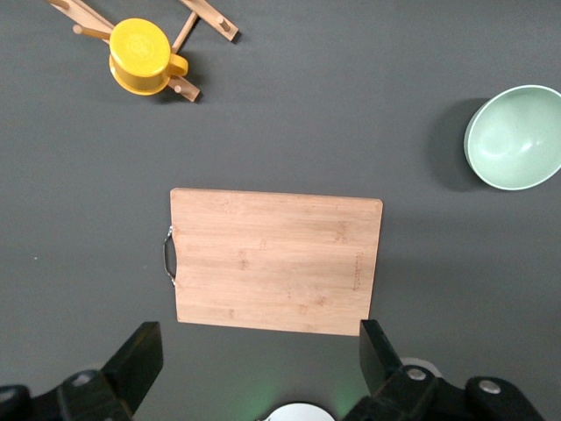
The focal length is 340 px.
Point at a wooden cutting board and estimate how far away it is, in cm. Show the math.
Position in the image: (269, 260)
Edges: (176, 256), (374, 267)
Span in pixels = √((374 - 176)² + (267 - 256)²) = 198 px
True span ≈ 32.3 cm
Depth = focal length · true span / span in pixels = 340 · 32.3 / 198 = 55.5 cm
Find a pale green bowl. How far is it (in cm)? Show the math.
Position in the image: (513, 135)
Edges: (512, 89), (512, 189)
Span in pixels = 189 - 89 = 100 px
True span ≈ 13.3 cm
Depth = focal length · true span / span in pixels = 340 · 13.3 / 100 = 45.2 cm
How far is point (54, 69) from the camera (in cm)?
50.7
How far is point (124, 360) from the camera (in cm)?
11.7
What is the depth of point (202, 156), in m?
0.527
